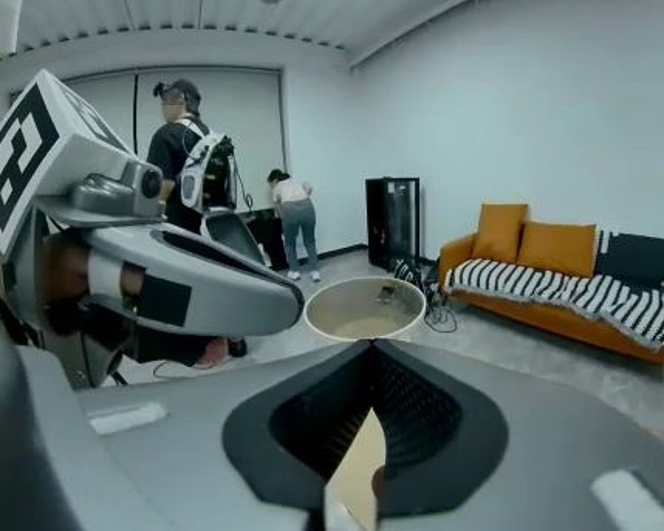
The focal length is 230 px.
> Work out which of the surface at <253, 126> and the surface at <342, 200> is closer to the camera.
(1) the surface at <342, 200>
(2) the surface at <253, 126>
2
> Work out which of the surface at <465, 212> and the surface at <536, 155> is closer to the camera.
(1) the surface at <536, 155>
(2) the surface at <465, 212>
1
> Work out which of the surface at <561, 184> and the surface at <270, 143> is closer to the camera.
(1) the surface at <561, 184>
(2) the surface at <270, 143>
1
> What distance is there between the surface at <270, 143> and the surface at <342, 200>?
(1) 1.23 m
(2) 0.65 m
1
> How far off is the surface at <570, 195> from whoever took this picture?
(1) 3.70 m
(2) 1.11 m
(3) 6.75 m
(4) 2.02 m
2
